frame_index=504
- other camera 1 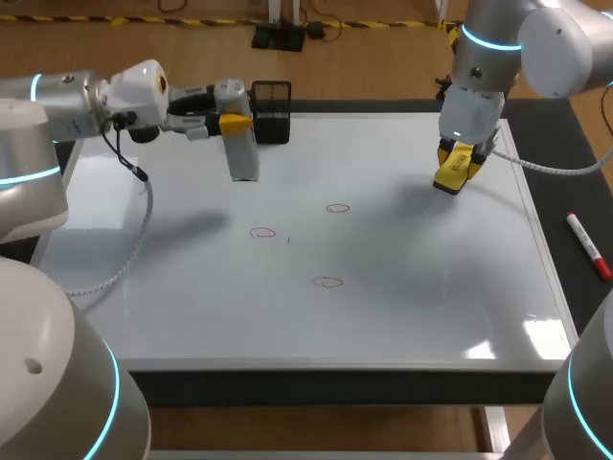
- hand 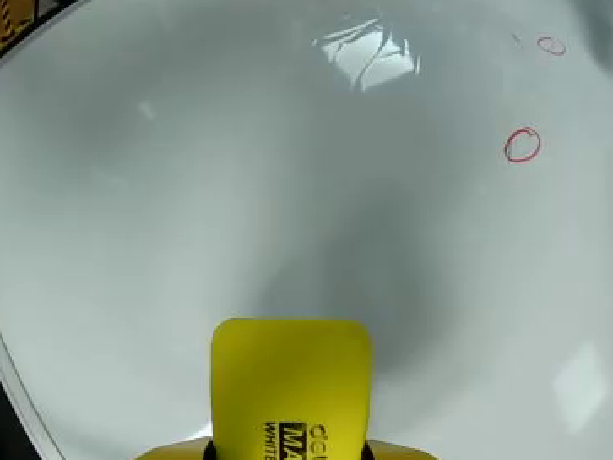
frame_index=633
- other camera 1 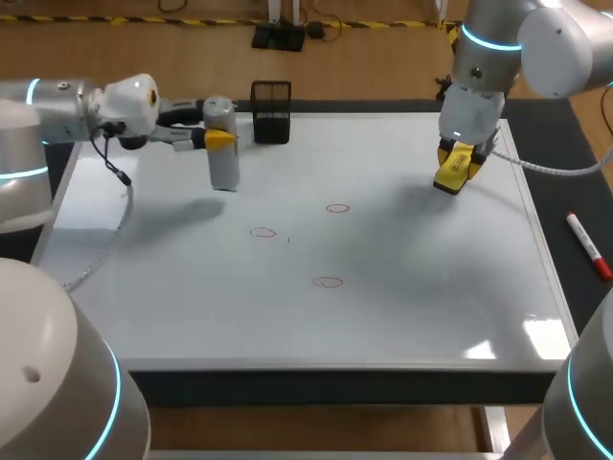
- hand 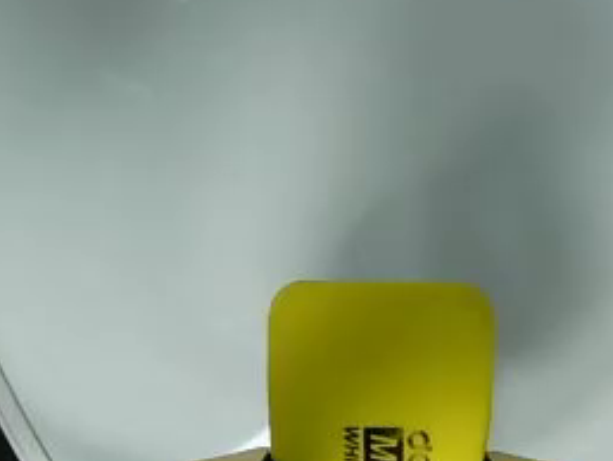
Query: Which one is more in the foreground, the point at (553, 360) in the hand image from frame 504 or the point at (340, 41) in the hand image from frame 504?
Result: point at (553, 360) in the hand image from frame 504
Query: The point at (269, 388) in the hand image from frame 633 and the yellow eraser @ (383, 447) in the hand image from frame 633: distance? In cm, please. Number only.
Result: 2.5
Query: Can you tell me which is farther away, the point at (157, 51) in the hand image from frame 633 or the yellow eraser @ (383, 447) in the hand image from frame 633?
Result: point at (157, 51) in the hand image from frame 633
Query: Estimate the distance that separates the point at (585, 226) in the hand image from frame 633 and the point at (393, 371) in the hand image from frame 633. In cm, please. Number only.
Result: 11.2
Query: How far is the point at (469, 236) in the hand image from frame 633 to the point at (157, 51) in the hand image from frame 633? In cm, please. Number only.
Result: 14.2
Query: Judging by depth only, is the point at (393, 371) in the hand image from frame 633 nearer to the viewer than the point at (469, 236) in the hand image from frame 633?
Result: yes
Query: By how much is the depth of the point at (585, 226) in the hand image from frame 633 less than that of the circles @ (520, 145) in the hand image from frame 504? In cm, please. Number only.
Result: 4.2
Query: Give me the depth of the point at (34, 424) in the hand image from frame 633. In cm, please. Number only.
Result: 18.0
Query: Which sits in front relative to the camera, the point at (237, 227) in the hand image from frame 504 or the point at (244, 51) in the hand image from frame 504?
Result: point at (237, 227) in the hand image from frame 504
